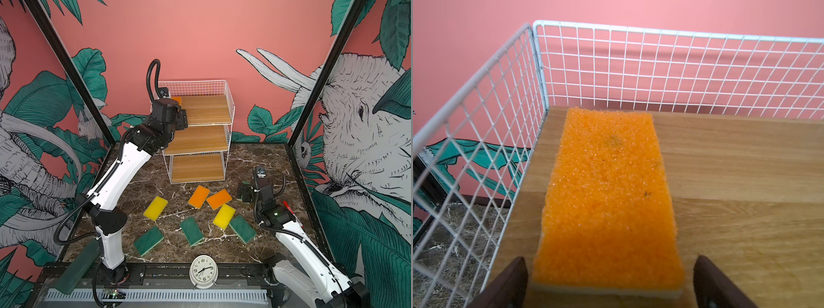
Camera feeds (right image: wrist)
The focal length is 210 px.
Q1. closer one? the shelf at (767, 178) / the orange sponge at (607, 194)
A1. The orange sponge

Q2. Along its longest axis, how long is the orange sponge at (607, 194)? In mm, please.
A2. About 112 millimeters

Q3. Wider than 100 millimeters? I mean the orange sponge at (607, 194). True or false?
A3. False

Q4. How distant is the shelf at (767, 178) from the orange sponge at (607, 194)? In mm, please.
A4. About 125 millimeters

